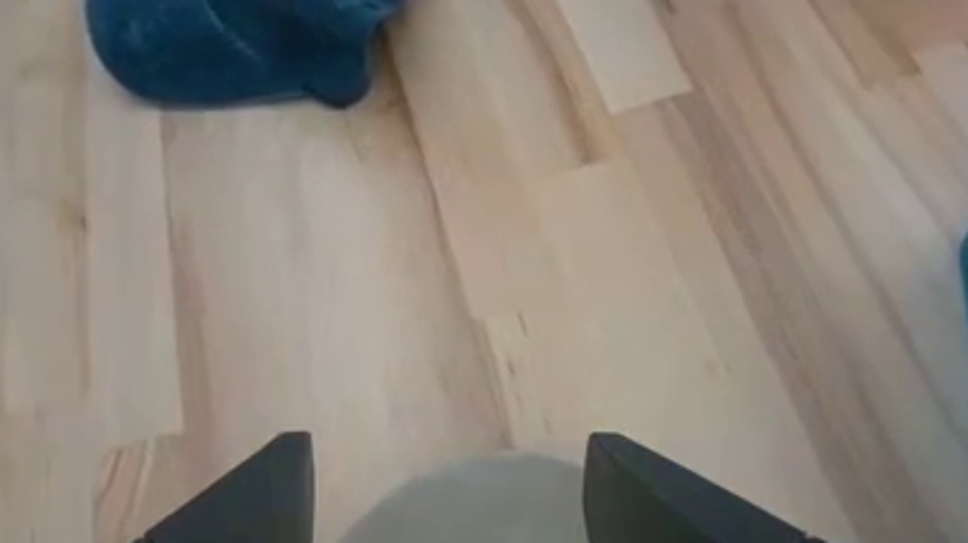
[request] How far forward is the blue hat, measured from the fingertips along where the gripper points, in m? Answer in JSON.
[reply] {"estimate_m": 0.367}
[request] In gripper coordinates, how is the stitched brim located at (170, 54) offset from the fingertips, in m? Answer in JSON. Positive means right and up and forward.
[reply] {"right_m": -0.128, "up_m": 0.039, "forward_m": 0.380}
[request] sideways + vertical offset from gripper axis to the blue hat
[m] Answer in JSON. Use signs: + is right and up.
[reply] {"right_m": -0.087, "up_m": 0.064}
